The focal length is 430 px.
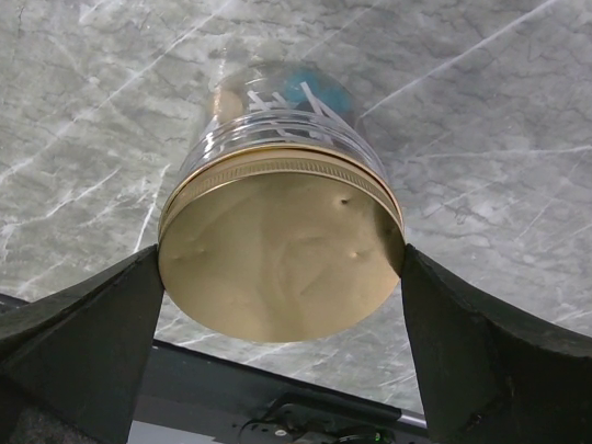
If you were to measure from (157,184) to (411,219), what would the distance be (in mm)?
140

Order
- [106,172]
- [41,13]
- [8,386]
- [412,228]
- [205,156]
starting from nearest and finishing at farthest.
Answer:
[8,386], [205,156], [41,13], [106,172], [412,228]

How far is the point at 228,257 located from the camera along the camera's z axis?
5.38 inches

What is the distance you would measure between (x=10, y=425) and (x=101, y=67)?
0.495 feet

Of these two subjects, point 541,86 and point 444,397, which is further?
point 541,86

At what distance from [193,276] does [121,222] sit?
0.118m

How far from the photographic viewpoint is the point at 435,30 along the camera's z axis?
173 millimetres

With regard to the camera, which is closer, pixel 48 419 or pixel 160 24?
pixel 48 419

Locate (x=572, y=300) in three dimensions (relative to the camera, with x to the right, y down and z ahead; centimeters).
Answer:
(19.3, 5.5, 29.9)

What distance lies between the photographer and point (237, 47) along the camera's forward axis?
6.93 inches

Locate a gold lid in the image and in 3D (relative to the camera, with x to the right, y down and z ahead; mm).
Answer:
[276, 245], at (-6, 7, 136)

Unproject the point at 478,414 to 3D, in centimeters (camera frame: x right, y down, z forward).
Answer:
(3.6, 3.8, 8.5)

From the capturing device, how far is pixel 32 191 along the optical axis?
0.222 m

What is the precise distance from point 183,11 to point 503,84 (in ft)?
0.465

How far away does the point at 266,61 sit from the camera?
0.180 metres

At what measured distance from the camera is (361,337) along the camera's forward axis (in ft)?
1.047

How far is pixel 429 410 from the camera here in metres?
0.118

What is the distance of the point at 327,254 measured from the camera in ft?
0.456
